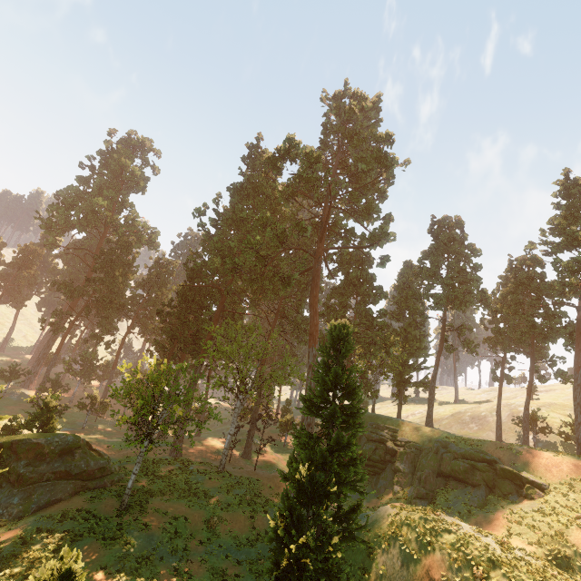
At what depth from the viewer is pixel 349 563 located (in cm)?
1752

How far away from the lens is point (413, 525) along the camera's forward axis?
57.0ft

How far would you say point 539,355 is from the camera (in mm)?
36500

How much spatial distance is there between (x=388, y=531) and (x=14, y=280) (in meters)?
78.2

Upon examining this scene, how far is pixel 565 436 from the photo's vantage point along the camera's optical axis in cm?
3566

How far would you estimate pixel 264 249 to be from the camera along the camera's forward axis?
1500 inches

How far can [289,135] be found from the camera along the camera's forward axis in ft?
99.3

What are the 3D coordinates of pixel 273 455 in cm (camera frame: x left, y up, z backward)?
(238, -2334, -4116)

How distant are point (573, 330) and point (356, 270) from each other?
24028mm

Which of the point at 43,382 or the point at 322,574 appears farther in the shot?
the point at 43,382

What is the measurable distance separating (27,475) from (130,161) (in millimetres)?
58509

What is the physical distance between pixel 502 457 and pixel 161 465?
33330mm

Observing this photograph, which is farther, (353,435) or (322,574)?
(353,435)

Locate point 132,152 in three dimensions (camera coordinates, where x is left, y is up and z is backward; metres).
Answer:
(33.99, 29.68, -62.69)

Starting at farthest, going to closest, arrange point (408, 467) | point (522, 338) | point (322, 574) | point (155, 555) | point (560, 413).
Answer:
point (560, 413) > point (522, 338) > point (408, 467) > point (155, 555) > point (322, 574)

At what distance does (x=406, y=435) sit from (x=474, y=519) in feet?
41.6

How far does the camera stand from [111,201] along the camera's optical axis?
53.9m

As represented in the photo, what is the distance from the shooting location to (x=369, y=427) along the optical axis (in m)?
36.2

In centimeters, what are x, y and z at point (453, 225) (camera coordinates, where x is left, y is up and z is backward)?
(-2372, 945, -4228)

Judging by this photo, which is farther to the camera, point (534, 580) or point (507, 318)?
point (507, 318)

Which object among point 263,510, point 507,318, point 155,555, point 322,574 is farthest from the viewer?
point 507,318

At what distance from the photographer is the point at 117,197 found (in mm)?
60281

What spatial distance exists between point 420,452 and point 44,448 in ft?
112
